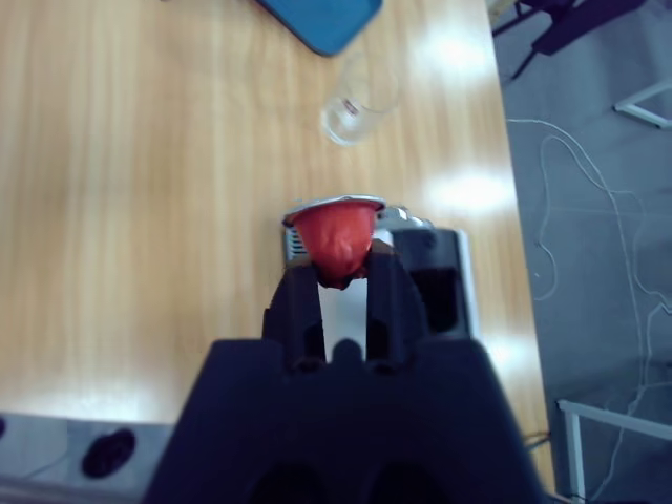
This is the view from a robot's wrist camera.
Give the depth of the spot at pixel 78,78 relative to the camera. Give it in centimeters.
30.2 centimeters.
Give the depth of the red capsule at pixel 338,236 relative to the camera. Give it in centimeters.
11.0 centimeters.
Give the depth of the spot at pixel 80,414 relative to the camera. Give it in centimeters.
27.2 centimeters.
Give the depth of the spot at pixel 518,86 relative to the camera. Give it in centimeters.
173.1 centimeters.
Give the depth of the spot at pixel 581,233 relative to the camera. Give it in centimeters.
179.1 centimeters.
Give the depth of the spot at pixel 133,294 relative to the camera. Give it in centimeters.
30.0 centimeters.
